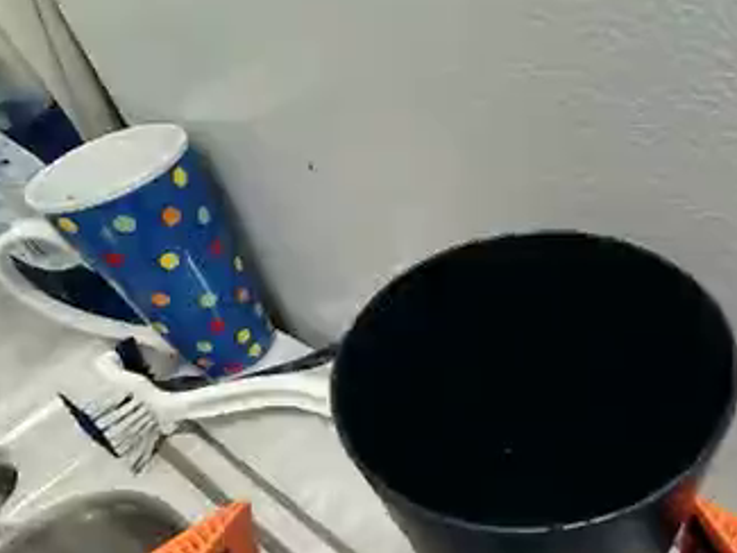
Determine whether the tapered black cup at <536, 447> or the blue polka-dotted mug at <187, 266> is closer to the camera.
A) the tapered black cup
B) the blue polka-dotted mug
A)
Compute the depth of the brush at <209, 402> in camera coordinates.
A) 34.6 centimetres
B) 60.9 centimetres
A)
Estimate depth: point <223, 148>.
A) 17.3 centimetres
B) 33.3 centimetres
C) 123.9 centimetres
D) 64.3 centimetres
B)
what is distance of point <268, 429> to the camera
A) 34.4 centimetres
B) 53.1 centimetres
A)
Point <51, 137> — depth?
A) 139.5 centimetres
B) 72.4 centimetres
C) 269.0 centimetres
D) 37.5 centimetres
D)
How far away from the viewer does point <62, 198> sit?
A) 16.7 centimetres
B) 33.4 centimetres
B)
How much distance separates the camera from point <608, 175>?
A) 9.8 centimetres
B) 15.2 centimetres
B)
